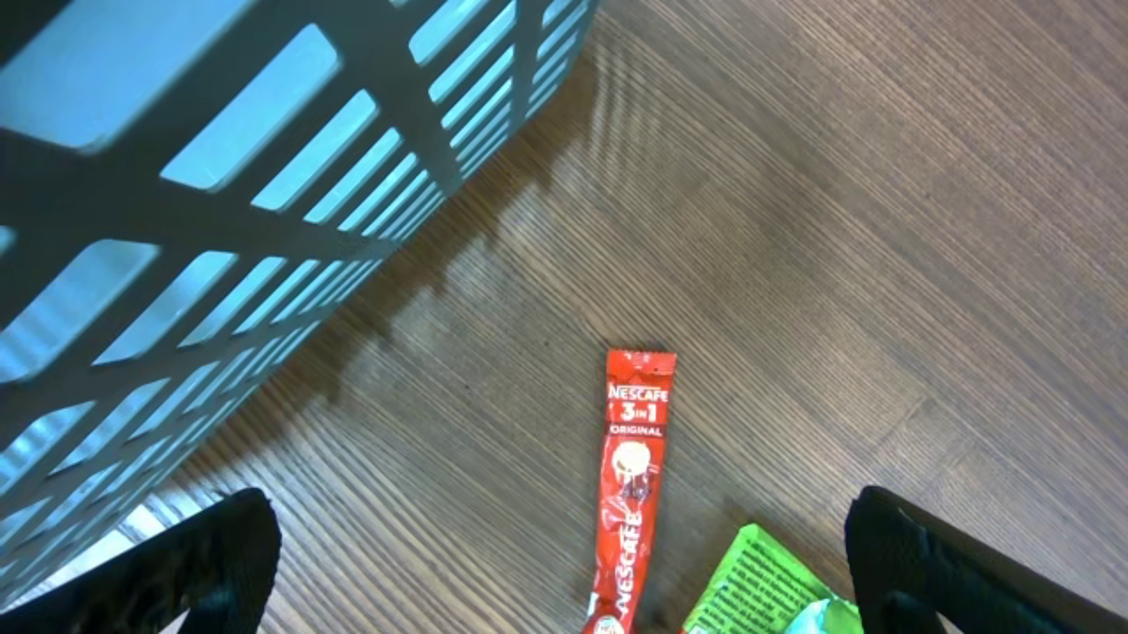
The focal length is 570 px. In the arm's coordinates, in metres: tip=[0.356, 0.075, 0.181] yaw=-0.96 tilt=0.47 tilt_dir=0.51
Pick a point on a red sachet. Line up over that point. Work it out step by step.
Red sachet: at (640, 370)
Going straight down, the gripper lands at: (545, 387)
Gap right in the picture ≈ 0.048 m
Gap up in the picture ≈ 0.009 m
Picture right, in the arm's axes = (cos(yaw), sin(yaw)) = (cos(-0.96), sin(-0.96)) = (0.574, -0.819)
Picture up, in the arm's axes = (-sin(yaw), cos(yaw)) = (0.819, 0.574)
Move = gap right * picture right + gap up * picture up = 0.048 * (0.574, -0.819) + 0.009 * (0.819, 0.574) = (0.035, -0.034) m
Goal = tip + move = (0.356, 0.075) + (0.035, -0.034) = (0.391, 0.041) m
Distance to move = sqrt(0.035^2 + (-0.034)^2) = 0.049 m
Lined up before the move (within 0.02 m)? 0.049 >= 0.02, so no
